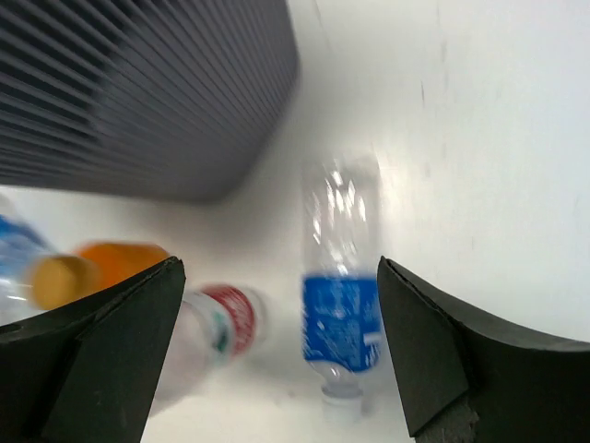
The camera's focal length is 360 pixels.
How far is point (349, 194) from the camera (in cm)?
33.1
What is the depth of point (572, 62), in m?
0.302
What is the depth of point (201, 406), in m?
0.344
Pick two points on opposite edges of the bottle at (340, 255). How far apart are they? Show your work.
Actual size ~ 23.2 cm
Edge pixels: (338, 163), (344, 421)
Size in the image = sqrt((344 - 338)**2 + (421 - 163)**2) = 258 px
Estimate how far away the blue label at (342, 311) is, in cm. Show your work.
Actual size ~ 6.5 cm
Edge pixels: (342, 278), (342, 365)
Size in the image = 365 - 278 = 87 px
Depth = focal length * actual size / size in the image = 360 * 6.5 / 87 = 26.9 cm
